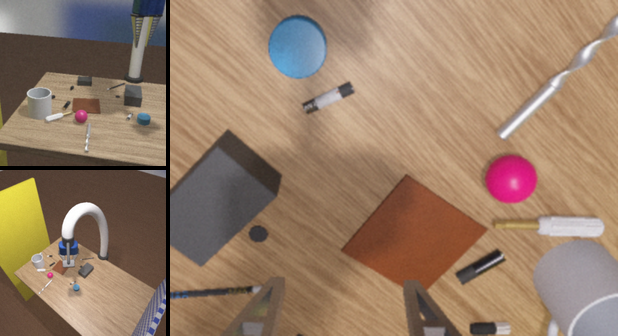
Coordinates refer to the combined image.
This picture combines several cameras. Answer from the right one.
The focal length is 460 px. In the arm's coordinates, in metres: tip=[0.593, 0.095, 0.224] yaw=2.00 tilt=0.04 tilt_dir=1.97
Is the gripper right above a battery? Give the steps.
Battery: at (328, 97)
Where the gripper would land: (336, 85)
Error right in the picture ≈ -0.008 m
Error up in the picture ≈ -0.007 m
Picture right, in the arm's axes = (cos(yaw), sin(yaw)) = (cos(2.00), sin(2.00)) = (-0.416, 0.909)
Picture up, in the arm's axes = (-sin(yaw), cos(yaw)) = (-0.909, -0.416)
Move = error right × picture right + error up × picture up = -0.008 × (-0.416, 0.909) + (-0.007) × (-0.909, -0.416) = (0.010, -0.004) m
Target = tip + move = (0.593, 0.095) + (0.010, -0.004) = (0.603, 0.091) m
Distance to move = √(0.010² + (-0.004)²) = 0.011 m
Lined up (within 0.02 m)? 0.011 < 0.02, so yes
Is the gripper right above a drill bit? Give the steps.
Drill bit: at (561, 77)
Where the gripper would land: (336, 85)
Error right in the picture ≈ 0.180 m
Error up in the picture ≈ 0.010 m
Picture right, in the arm's axes = (cos(yaw), sin(yaw)) = (cos(2.00), sin(2.00)) = (-0.416, 0.909)
Picture up, in the arm's axes = (-sin(yaw), cos(yaw)) = (-0.909, -0.416)
Move = error right × picture right + error up × picture up = 0.180 × (-0.416, 0.909) + 0.010 × (-0.909, -0.416) = (-0.084, 0.159) m
Target = tip + move = (0.593, 0.095) + (-0.084, 0.159) = (0.509, 0.254) m
Distance to move = √((-0.084)² + 0.159²) = 0.180 m
Lined up (within 0.02 m)? 0.180 ≥ 0.02, so no
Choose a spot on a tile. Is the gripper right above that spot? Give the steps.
Tile: at (414, 235)
Where the gripper would land: (336, 85)
Error right in the picture ≈ 0.077 m
Error up in the picture ≈ -0.145 m
Picture right, in the arm's axes = (cos(yaw), sin(yaw)) = (cos(2.00), sin(2.00)) = (-0.416, 0.909)
Picture up, in the arm's axes = (-sin(yaw), cos(yaw)) = (-0.909, -0.416)
Move = error right × picture right + error up × picture up = 0.077 × (-0.416, 0.909) + (-0.145) × (-0.909, -0.416) = (0.100, 0.130) m
Target = tip + move = (0.593, 0.095) + (0.100, 0.130) = (0.693, 0.225) m
Distance to move = √(0.100² + 0.130²) = 0.164 m
Lined up (within 0.02 m)? 0.164 ≥ 0.02, so no
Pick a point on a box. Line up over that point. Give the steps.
Box: at (214, 198)
Where the gripper would land: (336, 85)
Error right in the picture ≈ -0.101 m
Error up in the picture ≈ -0.084 m
Picture right, in the arm's axes = (cos(yaw), sin(yaw)) = (cos(2.00), sin(2.00)) = (-0.416, 0.909)
Picture up, in the arm's axes = (-sin(yaw), cos(yaw)) = (-0.909, -0.416)
Move = error right × picture right + error up × picture up = -0.101 × (-0.416, 0.909) + (-0.084) × (-0.909, -0.416) = (0.118, -0.057) m
Target = tip + move = (0.593, 0.095) + (0.118, -0.057) = (0.711, 0.038) m
Distance to move = √(0.118² + (-0.057)²) = 0.131 m
Lined up to begin with (within 0.02 m)? 0.131 ≥ 0.02, so no
